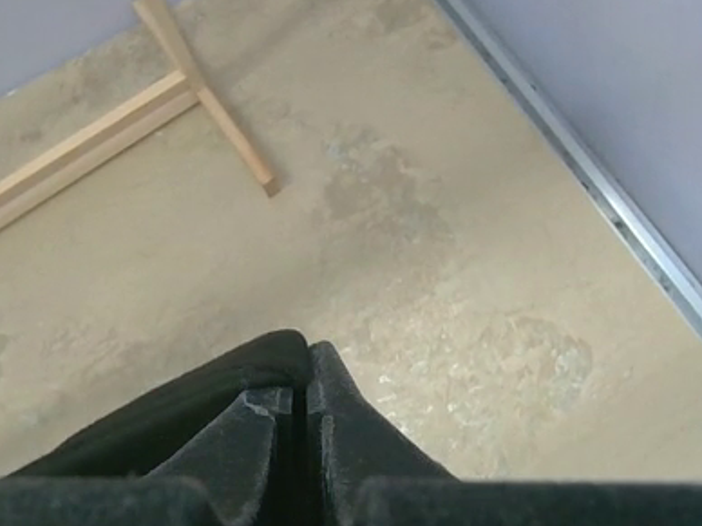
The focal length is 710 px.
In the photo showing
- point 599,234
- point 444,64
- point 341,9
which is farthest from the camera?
point 341,9

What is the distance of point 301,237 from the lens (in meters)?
0.601

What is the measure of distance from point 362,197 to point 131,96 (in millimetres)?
266

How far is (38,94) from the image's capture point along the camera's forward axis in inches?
28.09

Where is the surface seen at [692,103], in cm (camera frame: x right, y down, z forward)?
(22.6, -10.6, 48.6)

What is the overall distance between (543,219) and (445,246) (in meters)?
0.080

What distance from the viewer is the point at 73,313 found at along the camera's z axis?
60.2cm

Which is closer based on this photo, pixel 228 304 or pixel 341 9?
pixel 228 304

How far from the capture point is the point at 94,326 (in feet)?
1.951

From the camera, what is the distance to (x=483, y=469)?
1.659 ft

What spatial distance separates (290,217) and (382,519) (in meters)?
0.580

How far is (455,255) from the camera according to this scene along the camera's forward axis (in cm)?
57.5

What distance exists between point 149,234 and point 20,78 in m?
0.252

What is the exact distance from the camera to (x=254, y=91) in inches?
26.46

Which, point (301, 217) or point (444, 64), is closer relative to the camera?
point (301, 217)

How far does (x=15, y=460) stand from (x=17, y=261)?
182 mm

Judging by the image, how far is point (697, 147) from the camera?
0.503 meters

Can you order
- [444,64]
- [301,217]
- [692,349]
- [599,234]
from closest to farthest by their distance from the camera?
[692,349] < [599,234] < [301,217] < [444,64]

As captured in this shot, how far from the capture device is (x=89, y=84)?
0.709 metres

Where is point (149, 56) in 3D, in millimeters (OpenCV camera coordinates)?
(-204, -208, 710)

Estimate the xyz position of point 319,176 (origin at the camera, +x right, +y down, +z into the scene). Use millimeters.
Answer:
(-28, -76, 623)

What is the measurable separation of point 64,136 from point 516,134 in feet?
1.405
